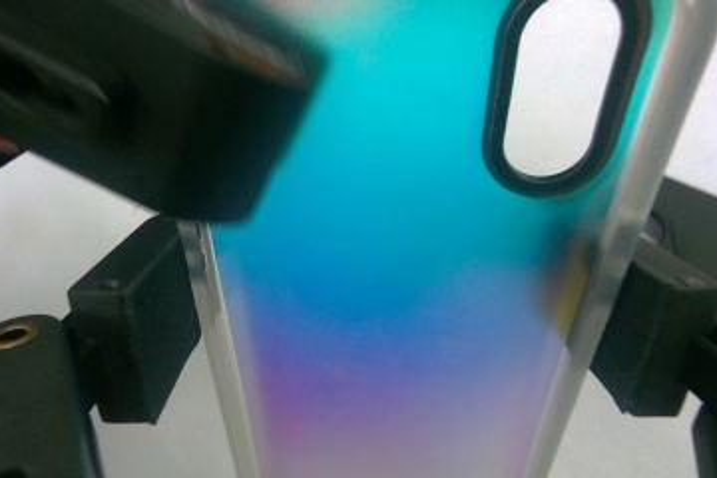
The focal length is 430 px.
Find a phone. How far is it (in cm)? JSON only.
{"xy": [423, 261], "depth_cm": 7.4}
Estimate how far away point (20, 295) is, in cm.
27.3
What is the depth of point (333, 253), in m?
0.073
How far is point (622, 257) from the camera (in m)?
0.071
